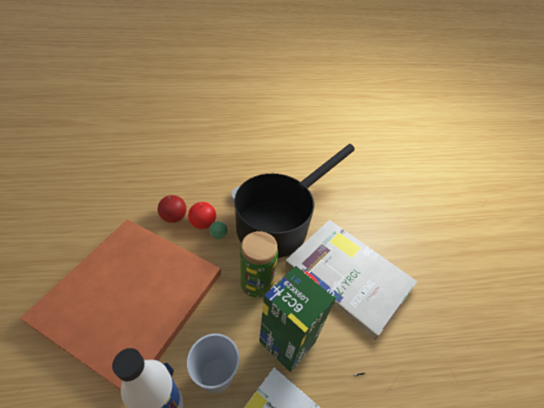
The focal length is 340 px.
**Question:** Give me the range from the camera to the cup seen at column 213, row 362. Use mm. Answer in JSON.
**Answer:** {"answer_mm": 584}

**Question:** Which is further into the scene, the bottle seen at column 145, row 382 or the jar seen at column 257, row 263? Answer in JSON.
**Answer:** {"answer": "jar"}

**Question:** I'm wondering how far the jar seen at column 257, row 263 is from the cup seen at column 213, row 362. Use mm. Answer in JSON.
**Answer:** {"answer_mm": 188}

